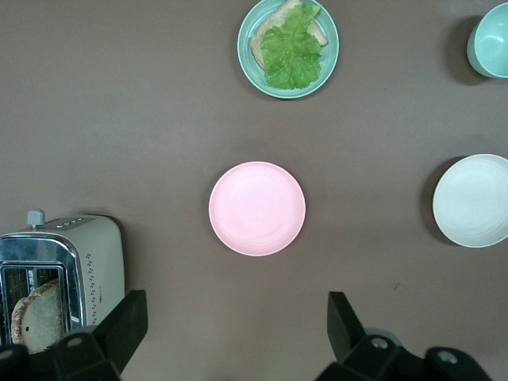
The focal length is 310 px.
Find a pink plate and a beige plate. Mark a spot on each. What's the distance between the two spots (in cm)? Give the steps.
Pink plate: pixel (256, 208), depth: about 65.7 cm
Beige plate: pixel (473, 201), depth: about 64.7 cm
Gap in the image plane: about 46.0 cm
Depth gap = 65.7 - 64.7 = 1.0 cm
Total distance = sqrt(gap in the image plane^2 + depth gap^2) = sqrt(46.0^2 + 1.0^2) = 46.0 cm
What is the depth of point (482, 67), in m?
0.585
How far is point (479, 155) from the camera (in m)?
0.620
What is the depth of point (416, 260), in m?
0.675
